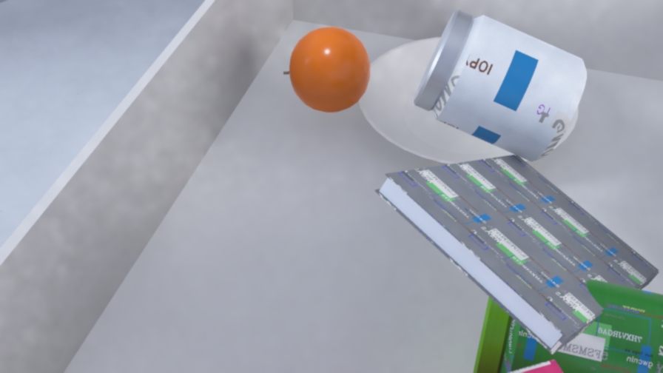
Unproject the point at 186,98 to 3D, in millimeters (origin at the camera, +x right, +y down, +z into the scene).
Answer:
(-109, -66, 624)

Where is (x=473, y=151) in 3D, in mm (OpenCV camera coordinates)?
(116, -29, 682)

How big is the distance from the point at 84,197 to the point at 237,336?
13.4cm

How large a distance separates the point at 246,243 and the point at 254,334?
8.3 cm

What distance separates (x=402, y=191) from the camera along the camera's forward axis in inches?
18.06

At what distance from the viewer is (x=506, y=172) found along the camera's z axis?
56.9 centimetres

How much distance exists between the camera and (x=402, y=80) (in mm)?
746

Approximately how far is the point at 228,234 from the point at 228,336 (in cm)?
9.4

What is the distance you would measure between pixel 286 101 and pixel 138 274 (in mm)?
227

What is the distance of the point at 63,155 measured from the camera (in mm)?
686

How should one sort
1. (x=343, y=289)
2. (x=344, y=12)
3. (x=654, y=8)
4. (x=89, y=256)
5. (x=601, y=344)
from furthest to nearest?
(x=344, y=12) → (x=654, y=8) → (x=343, y=289) → (x=89, y=256) → (x=601, y=344)

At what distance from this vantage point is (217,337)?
0.546m

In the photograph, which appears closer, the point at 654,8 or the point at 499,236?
the point at 499,236

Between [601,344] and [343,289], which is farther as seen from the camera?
[343,289]

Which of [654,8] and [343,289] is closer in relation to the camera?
[343,289]

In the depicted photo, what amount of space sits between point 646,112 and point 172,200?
416mm

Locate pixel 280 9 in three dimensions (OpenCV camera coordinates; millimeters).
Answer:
(-49, -169, 797)

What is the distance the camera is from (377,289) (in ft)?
1.895

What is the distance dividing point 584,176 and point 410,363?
23.6cm

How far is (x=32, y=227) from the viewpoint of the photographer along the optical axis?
1.501 ft

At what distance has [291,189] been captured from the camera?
0.653m

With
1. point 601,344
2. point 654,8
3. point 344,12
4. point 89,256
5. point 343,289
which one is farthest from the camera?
point 344,12

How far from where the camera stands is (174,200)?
0.642 meters
